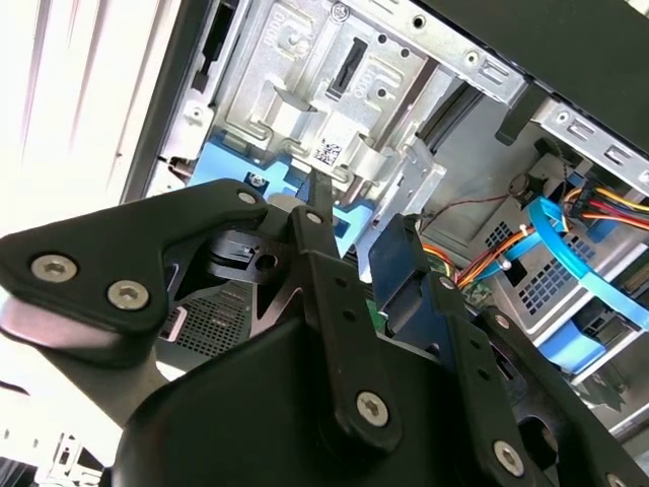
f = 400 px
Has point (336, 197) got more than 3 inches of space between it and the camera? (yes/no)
yes
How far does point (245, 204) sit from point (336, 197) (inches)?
~3.5 inches
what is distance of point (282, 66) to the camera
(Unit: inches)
~6.6 inches
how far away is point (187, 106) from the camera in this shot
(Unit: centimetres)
~17.1 centimetres
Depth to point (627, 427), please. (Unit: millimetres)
~263 millimetres
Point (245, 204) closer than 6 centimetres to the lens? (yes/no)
no
